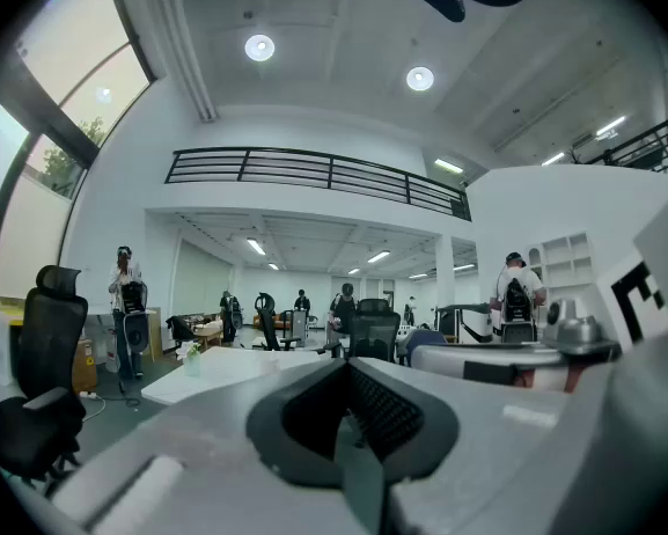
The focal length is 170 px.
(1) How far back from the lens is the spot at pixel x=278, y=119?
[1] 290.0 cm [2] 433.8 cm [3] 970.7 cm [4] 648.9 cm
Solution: 1
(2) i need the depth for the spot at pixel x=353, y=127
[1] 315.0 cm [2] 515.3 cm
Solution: 1
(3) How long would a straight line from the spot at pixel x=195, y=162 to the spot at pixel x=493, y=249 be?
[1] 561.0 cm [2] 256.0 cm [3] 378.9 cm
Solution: 1
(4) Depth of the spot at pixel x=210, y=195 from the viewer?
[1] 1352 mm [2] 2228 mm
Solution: 2
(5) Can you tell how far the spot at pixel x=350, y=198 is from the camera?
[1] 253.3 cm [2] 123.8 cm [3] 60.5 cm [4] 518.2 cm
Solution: 1
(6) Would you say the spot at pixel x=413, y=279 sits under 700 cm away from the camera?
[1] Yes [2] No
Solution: 1
